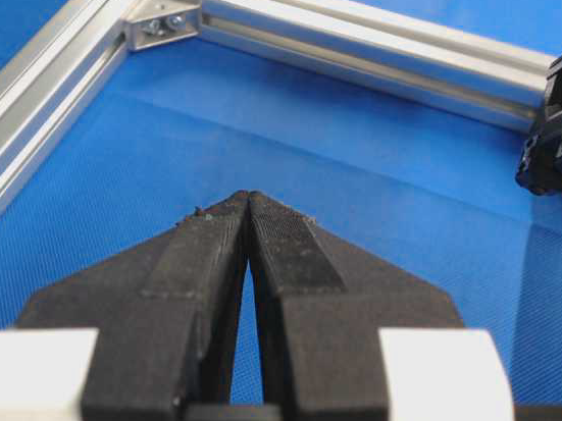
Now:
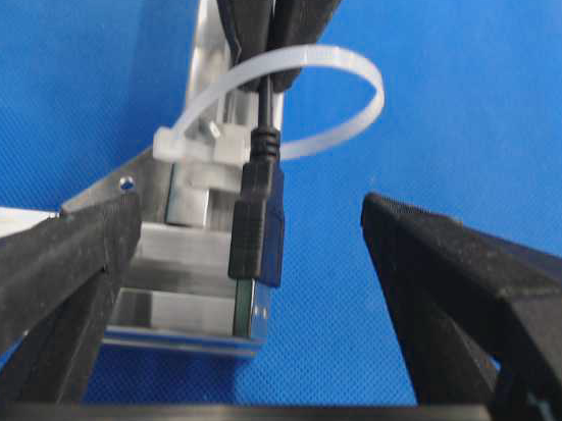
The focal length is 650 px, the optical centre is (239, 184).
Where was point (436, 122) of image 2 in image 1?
out of view
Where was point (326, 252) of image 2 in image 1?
out of view
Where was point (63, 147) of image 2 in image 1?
out of view
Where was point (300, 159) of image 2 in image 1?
out of view
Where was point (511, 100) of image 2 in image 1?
out of view
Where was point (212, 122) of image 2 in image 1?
out of view
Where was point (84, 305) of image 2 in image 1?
on the gripper
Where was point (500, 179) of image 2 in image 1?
out of view
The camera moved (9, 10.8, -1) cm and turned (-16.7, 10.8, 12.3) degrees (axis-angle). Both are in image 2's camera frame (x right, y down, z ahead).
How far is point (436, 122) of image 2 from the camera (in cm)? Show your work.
In image 1: out of view, so can't triangulate
Estimated depth ≈ 22.6 cm
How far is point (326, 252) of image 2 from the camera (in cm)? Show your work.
In image 1: out of view, so can't triangulate
Estimated depth ≈ 20.3 cm
